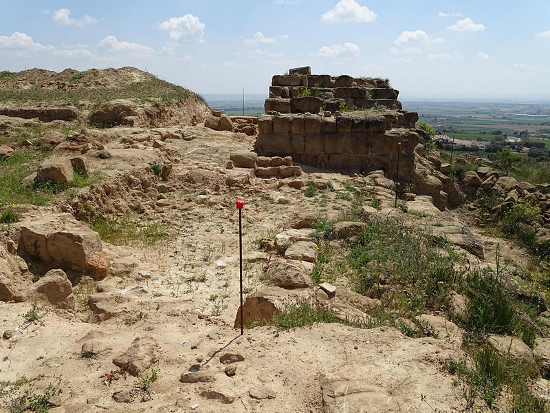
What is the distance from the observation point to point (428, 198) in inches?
460

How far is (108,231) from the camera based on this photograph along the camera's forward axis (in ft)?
25.4

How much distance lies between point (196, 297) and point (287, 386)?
2.70m

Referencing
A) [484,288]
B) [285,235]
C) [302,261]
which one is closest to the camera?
[484,288]

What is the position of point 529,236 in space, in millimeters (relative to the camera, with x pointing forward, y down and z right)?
(10531, 835, 7114)

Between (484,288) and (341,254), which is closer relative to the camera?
(484,288)

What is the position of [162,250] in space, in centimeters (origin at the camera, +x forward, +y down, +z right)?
(739, 86, -220)

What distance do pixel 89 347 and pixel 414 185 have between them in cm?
1061

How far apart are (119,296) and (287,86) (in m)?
12.4

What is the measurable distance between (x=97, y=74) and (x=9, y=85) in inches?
148

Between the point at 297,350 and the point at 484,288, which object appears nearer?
the point at 297,350

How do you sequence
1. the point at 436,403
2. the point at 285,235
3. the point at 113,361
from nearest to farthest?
1. the point at 436,403
2. the point at 113,361
3. the point at 285,235

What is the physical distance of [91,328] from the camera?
4.61 metres

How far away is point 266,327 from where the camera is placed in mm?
4547

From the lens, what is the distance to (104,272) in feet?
19.8

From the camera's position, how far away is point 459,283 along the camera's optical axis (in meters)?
5.75

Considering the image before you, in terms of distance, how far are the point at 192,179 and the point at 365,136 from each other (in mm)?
5754

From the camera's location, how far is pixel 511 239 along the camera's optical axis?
10.9 meters

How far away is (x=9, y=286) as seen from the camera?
4.94m

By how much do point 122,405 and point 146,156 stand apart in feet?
27.1

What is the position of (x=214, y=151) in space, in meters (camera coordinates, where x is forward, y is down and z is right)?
(12.27, -1.80, -1.98)

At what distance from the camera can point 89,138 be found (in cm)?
1079

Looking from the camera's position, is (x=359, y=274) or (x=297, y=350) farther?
(x=359, y=274)
